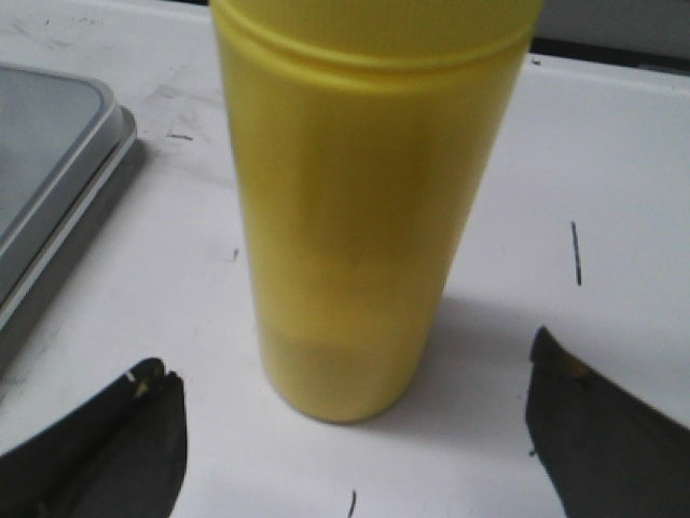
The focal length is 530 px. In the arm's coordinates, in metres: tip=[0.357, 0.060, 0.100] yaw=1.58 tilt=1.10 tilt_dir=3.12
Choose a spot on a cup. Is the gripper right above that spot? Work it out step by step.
Cup: at (368, 103)
Where the gripper would land: (344, 509)
Offset right in the image ≈ 0.000 m
Offset up in the image ≈ 0.025 m
Image right, in the arm's axes = (cos(yaw), sin(yaw)) = (cos(1.58), sin(1.58)) = (-0.009, 1.000)
Image up, in the arm's axes = (-sin(yaw), cos(yaw)) = (-1.000, -0.009)
Move = offset right · image right + offset up · image up = 0.000 · (-0.009, 1.000) + 0.025 · (-1.000, -0.009) = (-0.025, 0.000) m
Target = tip + move = (0.357, 0.060) + (-0.025, 0.000) = (0.332, 0.060) m
Distance to move = √((-0.025)² + 0.000²) = 0.025 m
Lined up (within 0.02 m)? 0.025 ≥ 0.02, so no
